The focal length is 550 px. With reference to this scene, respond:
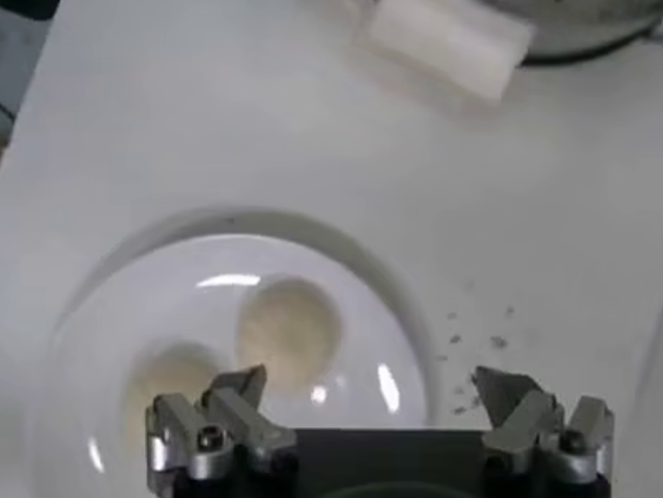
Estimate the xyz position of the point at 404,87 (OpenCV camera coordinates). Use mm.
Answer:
(63, -136, 460)

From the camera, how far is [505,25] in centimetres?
31.9

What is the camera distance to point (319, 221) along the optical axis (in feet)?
1.489

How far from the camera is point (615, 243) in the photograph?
480 millimetres

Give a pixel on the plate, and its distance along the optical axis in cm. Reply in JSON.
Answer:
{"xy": [89, 356], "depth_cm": 42.6}

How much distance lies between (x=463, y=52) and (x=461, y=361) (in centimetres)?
25.9

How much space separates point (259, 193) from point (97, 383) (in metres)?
0.195

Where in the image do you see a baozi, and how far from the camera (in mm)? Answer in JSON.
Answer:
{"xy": [293, 326], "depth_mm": 448}

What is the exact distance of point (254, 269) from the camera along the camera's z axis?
439 millimetres

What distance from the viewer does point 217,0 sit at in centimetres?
44.7

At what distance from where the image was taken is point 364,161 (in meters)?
0.457

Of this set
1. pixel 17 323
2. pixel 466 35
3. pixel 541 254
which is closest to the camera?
pixel 466 35

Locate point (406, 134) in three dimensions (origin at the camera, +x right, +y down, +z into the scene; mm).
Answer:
(64, -97, 461)

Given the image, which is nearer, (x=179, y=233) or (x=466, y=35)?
(x=466, y=35)

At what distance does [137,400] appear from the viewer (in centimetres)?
43.5

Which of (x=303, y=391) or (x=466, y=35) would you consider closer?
(x=466, y=35)

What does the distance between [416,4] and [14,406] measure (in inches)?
16.23

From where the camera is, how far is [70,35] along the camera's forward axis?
43.6 centimetres

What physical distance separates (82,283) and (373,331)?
23.5 cm
